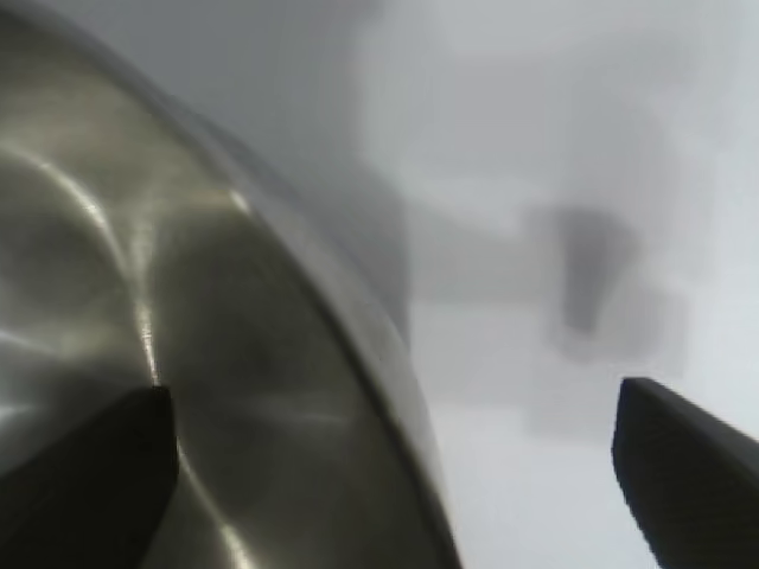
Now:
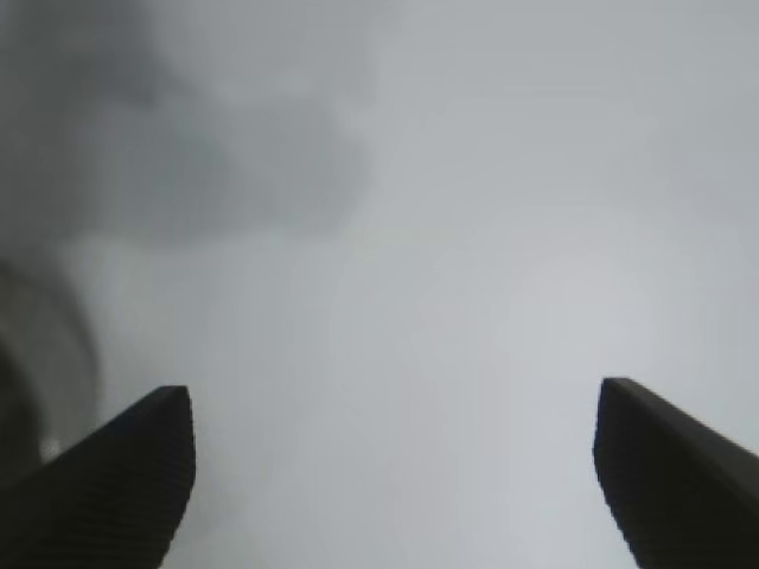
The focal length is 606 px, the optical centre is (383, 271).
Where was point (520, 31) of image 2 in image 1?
out of view
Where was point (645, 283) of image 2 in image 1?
out of view
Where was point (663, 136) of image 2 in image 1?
out of view
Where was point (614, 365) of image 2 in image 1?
out of view
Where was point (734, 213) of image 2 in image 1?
out of view
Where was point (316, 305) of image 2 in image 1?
out of view
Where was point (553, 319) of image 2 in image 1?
out of view
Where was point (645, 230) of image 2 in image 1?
out of view
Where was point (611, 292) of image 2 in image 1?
out of view
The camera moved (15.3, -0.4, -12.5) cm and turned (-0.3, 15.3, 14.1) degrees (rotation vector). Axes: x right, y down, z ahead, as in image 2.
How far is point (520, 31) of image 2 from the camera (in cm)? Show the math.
Match in image 1: out of view, so can't triangulate
Estimated depth: about 28.7 cm
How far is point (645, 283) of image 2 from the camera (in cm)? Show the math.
Match in image 1: out of view, so can't triangulate
Estimated depth: about 31.0 cm
